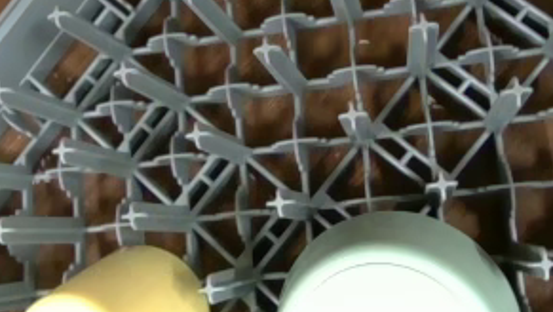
**Question:** Estimate depth: point column 124, row 269. Use m. Round it. Leave out the unit.
**Answer:** 0.29

**Question:** Estimate depth: point column 95, row 309. Use m. Round it. Leave out the unit.
**Answer:** 0.27

**Question:** Estimate depth: point column 441, row 234. Use m. Round it. Leave out the unit.
**Answer:** 0.28

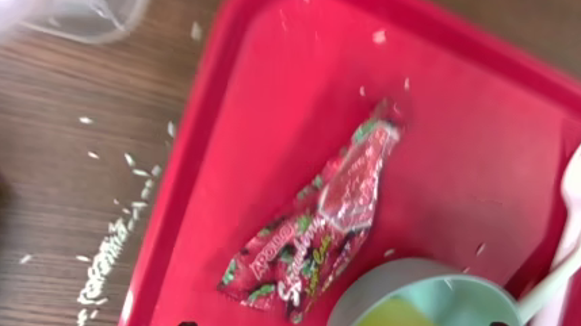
**Question:** Estimate depth: point column 351, row 144. Use m. Round it. Leave out the unit.
**Answer:** 0.23

**Question:** Estimate depth: point column 224, row 169. Use m. Round it. Leave out the unit.
**Answer:** 0.23

**Question:** Estimate depth: point column 363, row 146. Use m. Round it. Leave out the unit.
**Answer:** 0.23

